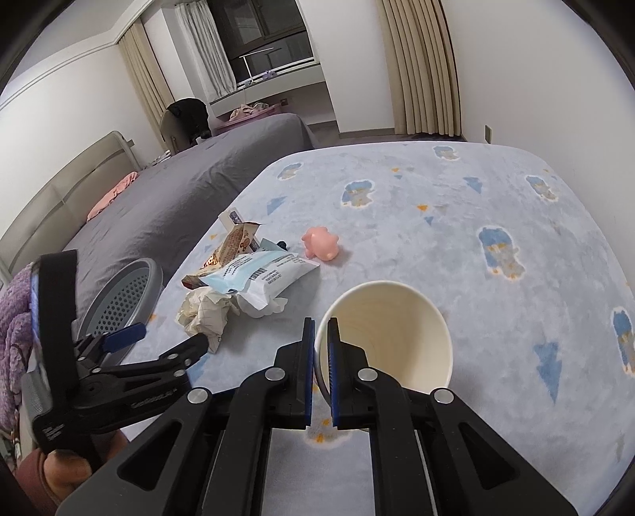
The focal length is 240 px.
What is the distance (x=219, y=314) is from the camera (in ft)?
0.729

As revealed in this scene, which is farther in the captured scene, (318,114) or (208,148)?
(318,114)

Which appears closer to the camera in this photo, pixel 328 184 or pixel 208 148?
pixel 328 184

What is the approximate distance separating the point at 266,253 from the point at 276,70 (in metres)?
2.952

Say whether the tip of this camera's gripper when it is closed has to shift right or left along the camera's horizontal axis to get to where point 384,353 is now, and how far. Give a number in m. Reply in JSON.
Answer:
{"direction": "right", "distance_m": 0.040}

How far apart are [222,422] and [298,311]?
18.5cm

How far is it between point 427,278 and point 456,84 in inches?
73.08

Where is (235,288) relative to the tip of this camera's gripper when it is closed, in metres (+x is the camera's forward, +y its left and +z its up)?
(0.074, 0.073, 0.021)

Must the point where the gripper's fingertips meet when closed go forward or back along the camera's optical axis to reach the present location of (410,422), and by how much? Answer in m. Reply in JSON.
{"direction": "back", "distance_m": 0.077}

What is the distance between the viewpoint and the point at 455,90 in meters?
1.194

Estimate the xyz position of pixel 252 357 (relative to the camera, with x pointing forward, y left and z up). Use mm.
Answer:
(221, 65, -83)

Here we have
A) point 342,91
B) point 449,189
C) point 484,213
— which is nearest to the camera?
point 484,213

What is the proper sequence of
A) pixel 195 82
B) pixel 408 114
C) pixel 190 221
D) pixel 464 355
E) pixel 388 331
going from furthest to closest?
pixel 195 82 → pixel 408 114 → pixel 190 221 → pixel 464 355 → pixel 388 331

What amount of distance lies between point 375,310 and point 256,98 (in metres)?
2.705

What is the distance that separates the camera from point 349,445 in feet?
0.479

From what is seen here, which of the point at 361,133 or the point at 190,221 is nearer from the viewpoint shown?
the point at 190,221

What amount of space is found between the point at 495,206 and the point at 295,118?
1.145 metres

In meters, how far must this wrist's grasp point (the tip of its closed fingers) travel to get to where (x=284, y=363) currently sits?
0.046

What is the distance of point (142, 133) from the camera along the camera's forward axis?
2.035 m

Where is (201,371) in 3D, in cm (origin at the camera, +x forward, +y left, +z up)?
(22.0, 12.3, -10.6)

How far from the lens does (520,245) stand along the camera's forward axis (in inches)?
8.59

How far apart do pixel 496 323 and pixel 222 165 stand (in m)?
0.875

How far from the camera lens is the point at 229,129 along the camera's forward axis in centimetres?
212.3

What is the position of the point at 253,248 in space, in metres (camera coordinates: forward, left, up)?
(0.279, 0.077, 0.026)

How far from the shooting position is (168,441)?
0.151ft

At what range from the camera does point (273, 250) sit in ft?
0.866

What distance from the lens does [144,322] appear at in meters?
0.287
